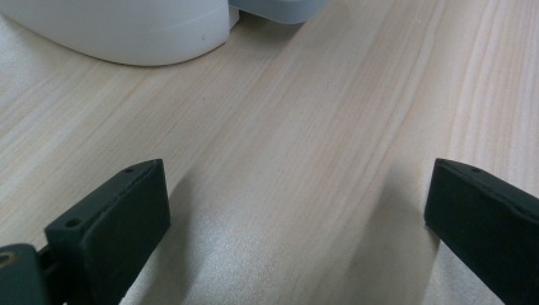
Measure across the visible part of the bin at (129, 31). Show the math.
Real size: about 9.6 cm
Edges: (37, 33), (228, 33)
Size in the image = 228 - 37 = 191 px
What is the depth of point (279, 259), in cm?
9.6
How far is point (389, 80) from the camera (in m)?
0.134
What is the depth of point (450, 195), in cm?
7.6
